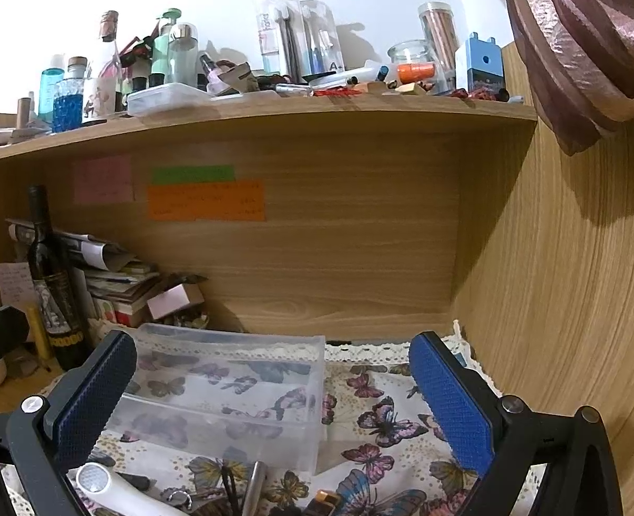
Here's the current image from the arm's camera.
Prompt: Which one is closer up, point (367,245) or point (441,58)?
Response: point (441,58)

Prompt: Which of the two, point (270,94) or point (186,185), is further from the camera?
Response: point (186,185)

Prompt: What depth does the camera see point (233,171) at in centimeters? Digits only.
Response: 49.1

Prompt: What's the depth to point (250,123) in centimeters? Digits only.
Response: 31.8

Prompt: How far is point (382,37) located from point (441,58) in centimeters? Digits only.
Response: 12.9

